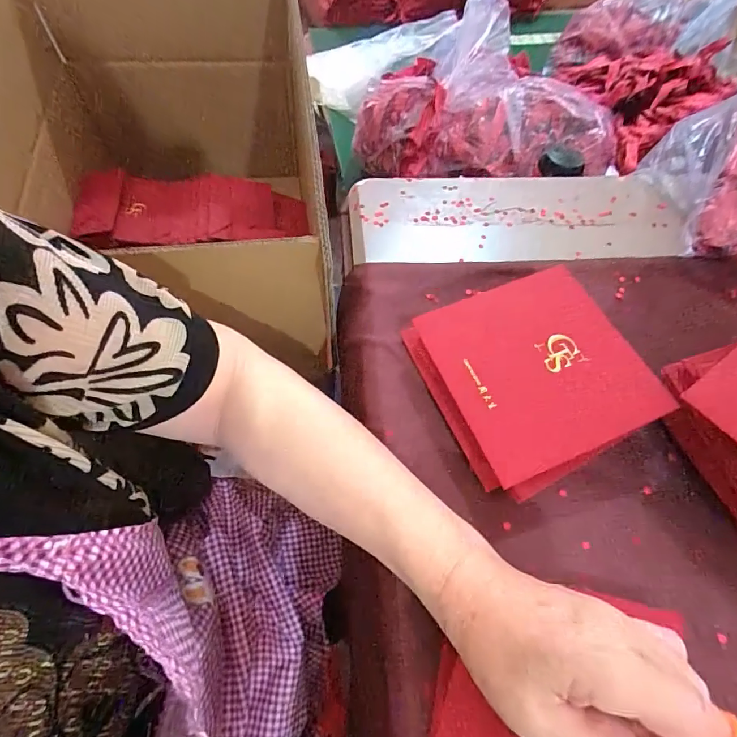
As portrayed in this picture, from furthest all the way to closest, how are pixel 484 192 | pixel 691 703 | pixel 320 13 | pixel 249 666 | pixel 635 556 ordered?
pixel 320 13 → pixel 484 192 → pixel 249 666 → pixel 635 556 → pixel 691 703

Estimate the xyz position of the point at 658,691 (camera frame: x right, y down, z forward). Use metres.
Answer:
(0.112, 0.126, 0.172)

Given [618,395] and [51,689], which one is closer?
[51,689]

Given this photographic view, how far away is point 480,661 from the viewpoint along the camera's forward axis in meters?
0.208

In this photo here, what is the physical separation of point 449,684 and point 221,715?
0.776 feet

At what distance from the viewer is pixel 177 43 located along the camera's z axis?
0.943 metres

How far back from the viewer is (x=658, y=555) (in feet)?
0.993

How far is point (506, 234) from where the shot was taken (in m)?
0.440

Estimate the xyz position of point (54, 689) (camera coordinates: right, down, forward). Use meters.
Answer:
(-0.150, 0.153, 0.211)

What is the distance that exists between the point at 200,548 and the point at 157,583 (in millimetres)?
134

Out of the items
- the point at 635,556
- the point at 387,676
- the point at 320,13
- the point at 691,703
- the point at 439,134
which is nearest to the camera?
the point at 691,703

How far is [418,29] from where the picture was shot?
998 mm

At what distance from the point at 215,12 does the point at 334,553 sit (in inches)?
37.53

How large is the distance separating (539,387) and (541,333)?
4.4cm

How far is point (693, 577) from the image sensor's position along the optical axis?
0.974 feet

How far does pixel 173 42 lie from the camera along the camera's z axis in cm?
94.7

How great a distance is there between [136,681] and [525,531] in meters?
0.265

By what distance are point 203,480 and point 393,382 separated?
24.2 cm

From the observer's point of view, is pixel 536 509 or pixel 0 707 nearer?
pixel 0 707

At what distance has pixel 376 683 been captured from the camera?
52.7cm

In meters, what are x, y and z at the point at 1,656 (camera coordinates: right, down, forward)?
(-0.153, 0.120, 0.185)

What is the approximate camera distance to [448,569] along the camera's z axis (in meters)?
0.235

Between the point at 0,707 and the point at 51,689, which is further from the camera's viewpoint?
the point at 51,689
